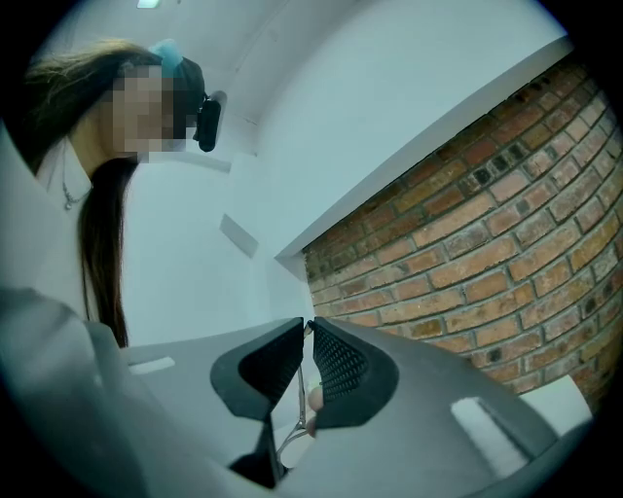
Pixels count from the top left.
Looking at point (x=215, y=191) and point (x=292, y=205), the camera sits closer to point (x=292, y=205).
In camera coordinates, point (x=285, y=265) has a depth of 0.693 metres.
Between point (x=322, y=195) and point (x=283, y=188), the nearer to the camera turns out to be point (x=322, y=195).
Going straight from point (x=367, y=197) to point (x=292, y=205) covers 0.283 metres.
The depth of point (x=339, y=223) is 0.583 metres.
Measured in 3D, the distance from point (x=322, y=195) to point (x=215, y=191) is 0.629 metres.
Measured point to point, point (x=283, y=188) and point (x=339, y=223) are 0.295 metres apart.
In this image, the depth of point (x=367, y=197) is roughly 0.426 metres.
